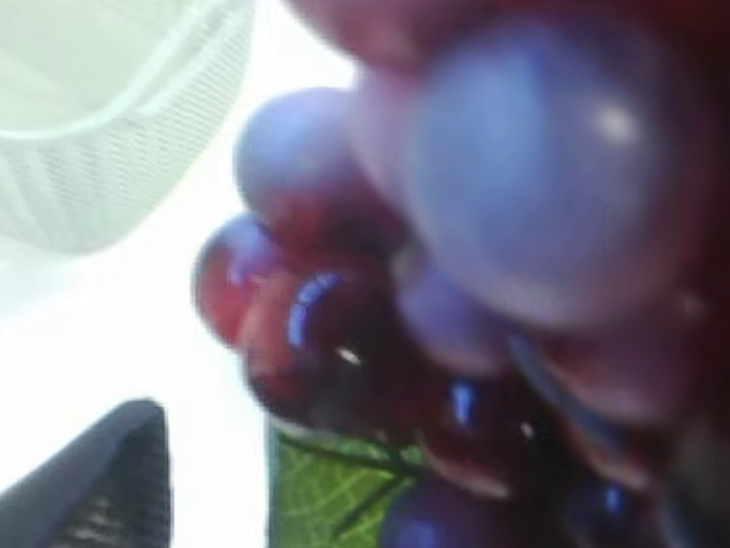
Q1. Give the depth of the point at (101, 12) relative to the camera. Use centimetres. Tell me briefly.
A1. From the lens, the point at (101, 12) is about 46.3 cm away.

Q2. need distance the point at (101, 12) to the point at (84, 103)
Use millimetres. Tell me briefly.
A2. The 3D distance between the point at (101, 12) and the point at (84, 103) comes to 55 mm.

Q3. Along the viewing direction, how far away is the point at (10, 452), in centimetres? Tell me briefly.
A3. From the lens, the point at (10, 452) is about 35.1 cm away.

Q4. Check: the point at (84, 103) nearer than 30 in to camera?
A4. yep

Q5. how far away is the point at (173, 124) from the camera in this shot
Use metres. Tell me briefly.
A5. The estimated depth of the point at (173, 124) from the camera is 0.364 m.

